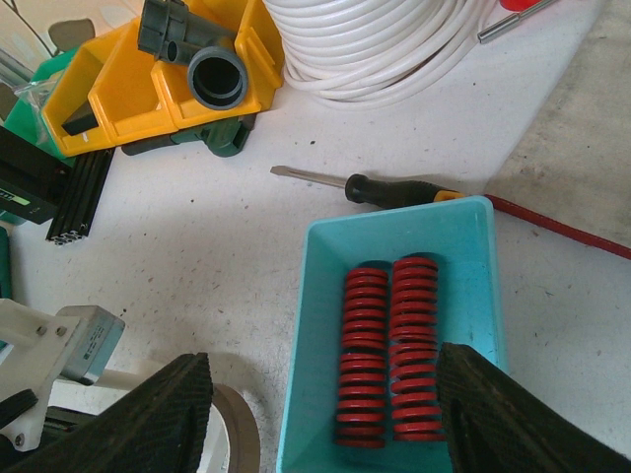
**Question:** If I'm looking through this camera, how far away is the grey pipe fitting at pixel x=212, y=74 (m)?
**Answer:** 0.380 meters from the camera.

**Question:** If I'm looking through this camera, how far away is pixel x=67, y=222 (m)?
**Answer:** 0.492 meters from the camera.

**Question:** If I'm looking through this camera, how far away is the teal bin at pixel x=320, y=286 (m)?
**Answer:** 0.240 meters from the camera.

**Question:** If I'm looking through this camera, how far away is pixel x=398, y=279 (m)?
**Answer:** 0.248 meters from the camera.

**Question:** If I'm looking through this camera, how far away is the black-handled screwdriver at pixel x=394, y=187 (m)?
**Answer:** 0.283 meters from the camera.

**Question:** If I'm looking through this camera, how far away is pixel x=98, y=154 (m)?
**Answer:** 0.536 meters from the camera.

